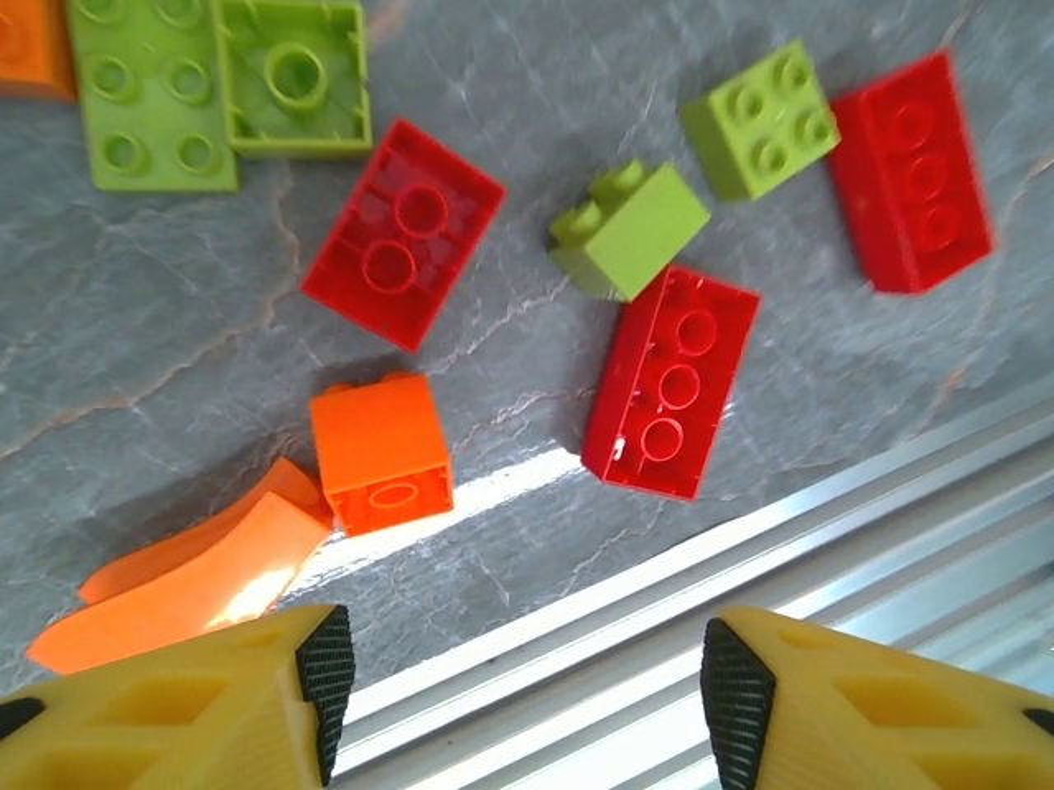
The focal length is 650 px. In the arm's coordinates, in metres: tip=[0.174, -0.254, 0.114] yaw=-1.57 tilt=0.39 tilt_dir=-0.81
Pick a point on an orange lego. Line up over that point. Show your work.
Orange lego: at (379, 432)
Going straight down, the gripper lands at: (442, 476)
Gap right in the image ≈ -0.015 m
Gap up in the image ≈ 0.013 m
Image right, in the arm's axes = (cos(yaw), sin(yaw)) = (cos(-1.57), sin(-1.57)) = (0.001, -1.000)
Image up, in the arm's axes = (-sin(yaw), cos(yaw)) = (1.000, 0.001)
Move = gap right * image right + gap up * image up = -0.015 * (0.001, -1.000) + 0.013 * (1.000, 0.001) = (0.013, 0.015) m
Target = tip + move = (0.174, -0.254) + (0.013, 0.015) = (0.187, -0.239) m
Distance to move = sqrt(0.013^2 + 0.015^2) = 0.01985 m
Lined up to begin with (within 0.02 m)? 0.01985 < 0.02, so yes
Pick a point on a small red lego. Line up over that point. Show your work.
Small red lego: at (682, 333)
Going straight down, the gripper lands at: (442, 476)
Gap right in the image ≈ 0.072 m
Gap up in the image ≈ 0.034 m
Image right, in the arm's axes = (cos(yaw), sin(yaw)) = (cos(-1.57), sin(-1.57)) = (0.001, -1.000)
Image up, in the arm's axes = (-sin(yaw), cos(yaw)) = (1.000, 0.001)
Move = gap right * image right + gap up * image up = 0.072 * (0.001, -1.000) + 0.034 * (1.000, 0.001) = (0.034, -0.072) m
Target = tip + move = (0.174, -0.254) + (0.034, -0.072) = (0.208, -0.326) m
Distance to move = sqrt(0.034^2 + (-0.072)^2) = 0.080 m
Lined up to begin with (within 0.02 m)? 0.080 >= 0.02, so no
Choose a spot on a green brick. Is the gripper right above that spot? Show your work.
Green brick: at (763, 127)
Going straight down, the gripper lands at: (442, 476)
Gap right in the image ≈ 0.094 m
Gap up in the image ≈ 0.091 m
Image right, in the arm's axes = (cos(yaw), sin(yaw)) = (cos(-1.57), sin(-1.57)) = (0.001, -1.000)
Image up, in the arm's axes = (-sin(yaw), cos(yaw)) = (1.000, 0.001)
Move = gap right * image right + gap up * image up = 0.094 * (0.001, -1.000) + 0.091 * (1.000, 0.001) = (0.091, -0.094) m
Target = tip + move = (0.174, -0.254) + (0.091, -0.094) = (0.265, -0.348) m
Distance to move = sqrt(0.091^2 + (-0.094)^2) = 0.131 m
Lined up (within 0.02 m)? 0.131 >= 0.02, so no
